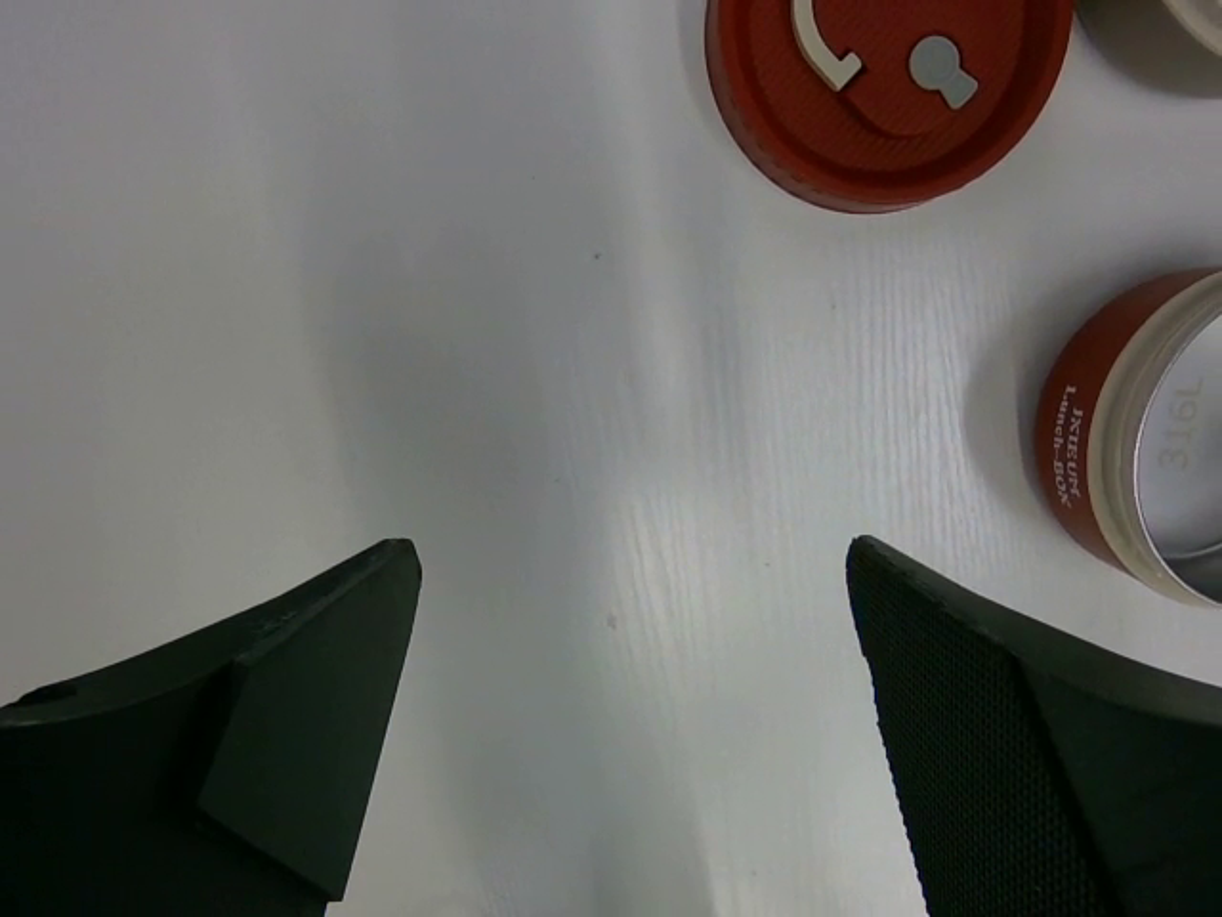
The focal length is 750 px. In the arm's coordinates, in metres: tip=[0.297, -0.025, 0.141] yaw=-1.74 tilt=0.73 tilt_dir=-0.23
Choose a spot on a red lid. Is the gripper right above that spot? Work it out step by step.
Red lid: pixel (871, 106)
Spot straight below the gripper: (611, 464)
Gap right in the picture ≈ 0.084 m
Gap up in the picture ≈ 0.119 m
Picture right, in the arm's axes = (cos(yaw), sin(yaw)) = (cos(-1.74), sin(-1.74)) = (-0.168, -0.986)
Picture up, in the arm's axes = (-sin(yaw), cos(yaw)) = (0.986, -0.168)
Move = gap right * picture right + gap up * picture up = 0.084 * (-0.168, -0.986) + 0.119 * (0.986, -0.168) = (0.103, -0.103) m
Target = tip + move = (0.297, -0.025) + (0.103, -0.103) = (0.400, -0.128) m
Length of the move = sqrt(0.103^2 + (-0.103)^2) = 0.146 m
Lined up (within 0.02 m)? 0.146 >= 0.02, so no
